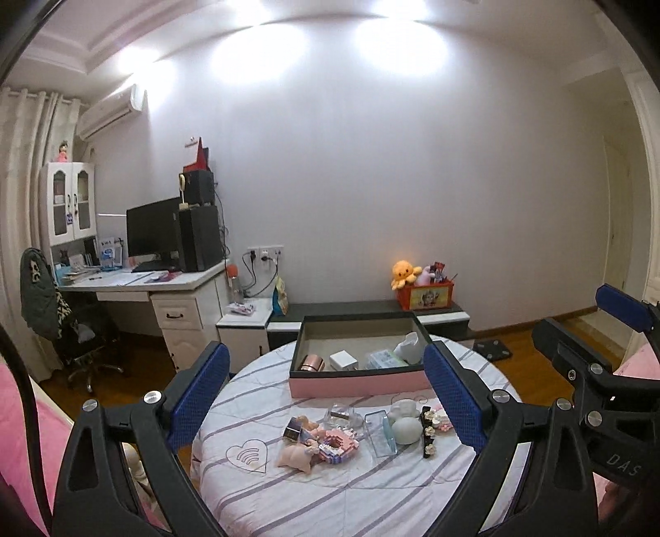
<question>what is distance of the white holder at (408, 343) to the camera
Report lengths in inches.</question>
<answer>18.1 inches</answer>
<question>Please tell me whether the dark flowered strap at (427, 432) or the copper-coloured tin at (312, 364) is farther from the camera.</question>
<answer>the copper-coloured tin</answer>
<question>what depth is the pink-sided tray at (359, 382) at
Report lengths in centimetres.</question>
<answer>38.9 centimetres</answer>
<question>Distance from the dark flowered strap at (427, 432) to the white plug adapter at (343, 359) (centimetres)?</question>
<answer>22.2 centimetres</answer>
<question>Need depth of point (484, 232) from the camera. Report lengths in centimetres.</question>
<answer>148.2 centimetres</answer>
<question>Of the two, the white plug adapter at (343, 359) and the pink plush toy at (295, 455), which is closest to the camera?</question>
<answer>the pink plush toy</answer>
